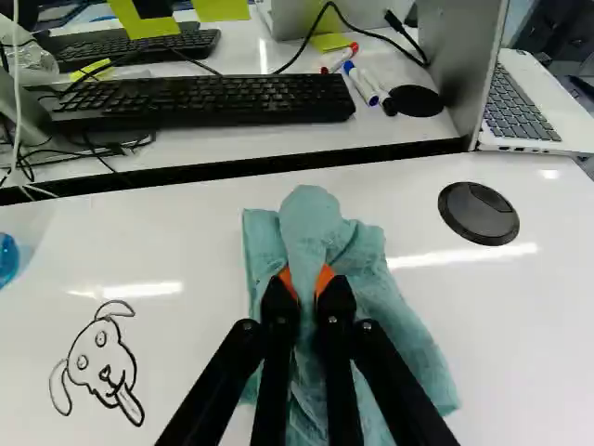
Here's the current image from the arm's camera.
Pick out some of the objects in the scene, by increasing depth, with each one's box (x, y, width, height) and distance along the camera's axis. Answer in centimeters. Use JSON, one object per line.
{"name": "black round disc", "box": [438, 182, 82, 64], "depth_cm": 25.7}
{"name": "yellow sticky note", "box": [108, 0, 72, 40], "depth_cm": 28.6}
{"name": "black keyboard", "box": [52, 74, 303, 59], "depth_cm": 31.6}
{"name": "black keyboard", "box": [484, 63, 78, 79], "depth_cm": 32.5}
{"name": "silver laptop", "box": [477, 48, 117, 108], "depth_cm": 33.0}
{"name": "black round disc", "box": [390, 85, 54, 32], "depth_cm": 35.8}
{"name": "yellow sticky note", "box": [70, 59, 41, 23], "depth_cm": 36.8}
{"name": "black keyboard", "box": [52, 26, 169, 46], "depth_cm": 43.1}
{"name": "silver laptop", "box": [255, 0, 159, 40], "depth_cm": 43.4}
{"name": "yellow sticky note", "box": [310, 33, 42, 20], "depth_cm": 45.6}

